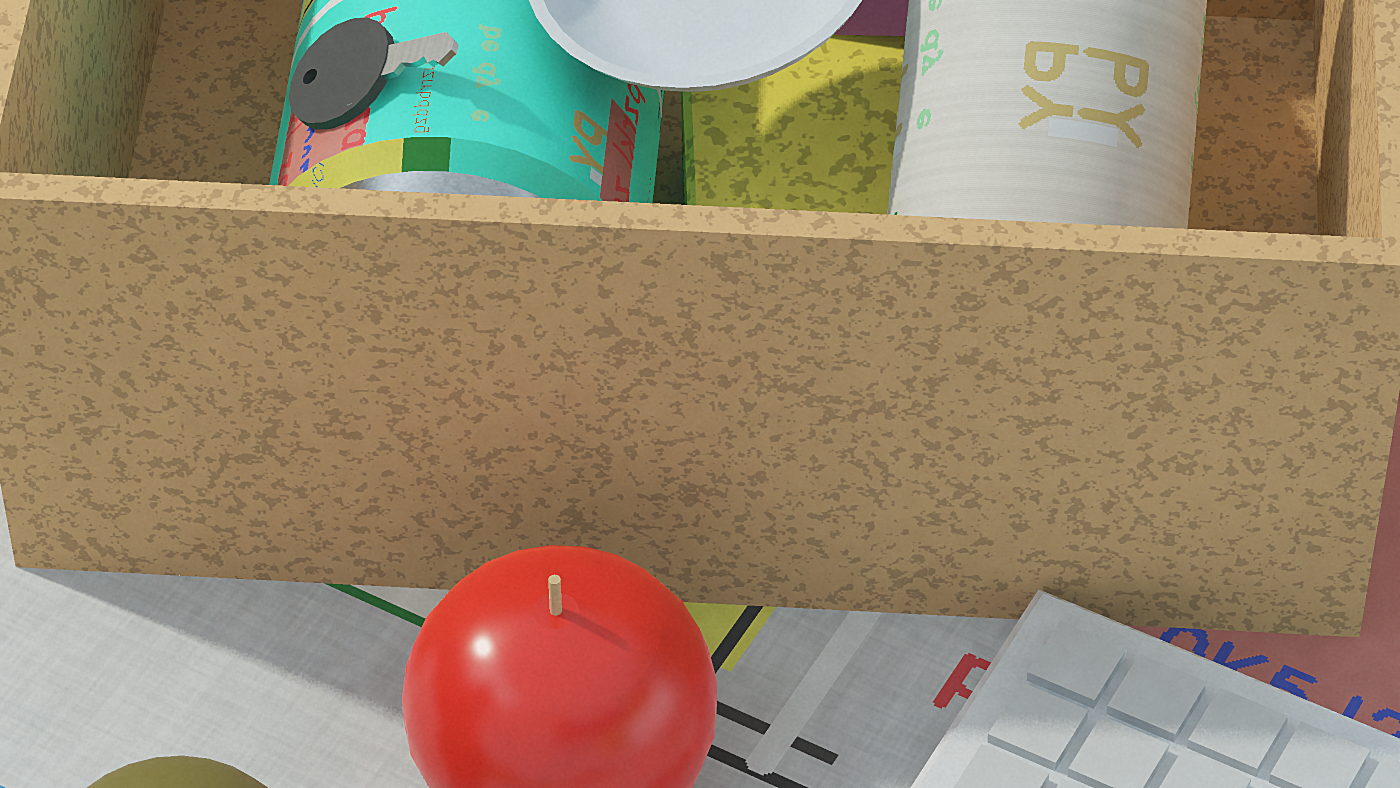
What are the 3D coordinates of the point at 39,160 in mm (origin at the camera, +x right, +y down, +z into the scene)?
(-143, -51, 1001)

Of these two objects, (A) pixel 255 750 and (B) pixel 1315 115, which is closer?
(A) pixel 255 750

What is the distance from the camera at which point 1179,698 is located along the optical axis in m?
0.986

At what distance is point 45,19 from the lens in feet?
3.280

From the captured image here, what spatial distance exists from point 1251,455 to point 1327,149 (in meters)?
0.130

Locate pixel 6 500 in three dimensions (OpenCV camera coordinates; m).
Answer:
(-0.153, 0.023, 1.017)

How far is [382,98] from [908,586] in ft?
0.517

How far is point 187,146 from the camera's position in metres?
1.117

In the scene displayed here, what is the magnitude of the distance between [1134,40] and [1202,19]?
2.9cm

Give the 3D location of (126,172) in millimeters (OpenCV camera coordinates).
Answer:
(-138, -53, 1108)

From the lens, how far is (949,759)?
0.979 metres

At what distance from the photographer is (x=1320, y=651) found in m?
1.016

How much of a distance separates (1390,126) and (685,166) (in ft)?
0.592

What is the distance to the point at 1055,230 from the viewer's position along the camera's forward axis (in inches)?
36.84

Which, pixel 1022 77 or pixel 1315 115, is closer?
pixel 1022 77

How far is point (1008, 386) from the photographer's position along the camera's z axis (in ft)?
3.165

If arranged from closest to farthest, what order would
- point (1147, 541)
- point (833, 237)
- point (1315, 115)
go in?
point (833, 237)
point (1147, 541)
point (1315, 115)

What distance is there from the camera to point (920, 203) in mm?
999

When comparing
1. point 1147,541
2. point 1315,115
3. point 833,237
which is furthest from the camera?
point 1315,115

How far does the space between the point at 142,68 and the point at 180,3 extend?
3.4 cm

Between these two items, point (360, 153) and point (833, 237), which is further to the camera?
point (360, 153)

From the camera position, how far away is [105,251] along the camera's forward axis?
953 mm
